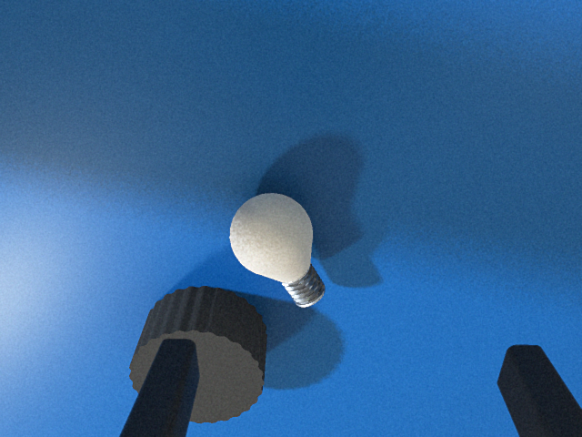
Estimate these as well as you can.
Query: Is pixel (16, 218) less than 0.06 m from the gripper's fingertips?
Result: Nope.
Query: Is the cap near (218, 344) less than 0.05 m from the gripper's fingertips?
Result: Nope.
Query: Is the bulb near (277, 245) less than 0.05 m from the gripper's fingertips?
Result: Nope.
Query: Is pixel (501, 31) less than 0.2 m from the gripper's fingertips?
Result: Yep.
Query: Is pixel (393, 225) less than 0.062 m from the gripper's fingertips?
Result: Nope.
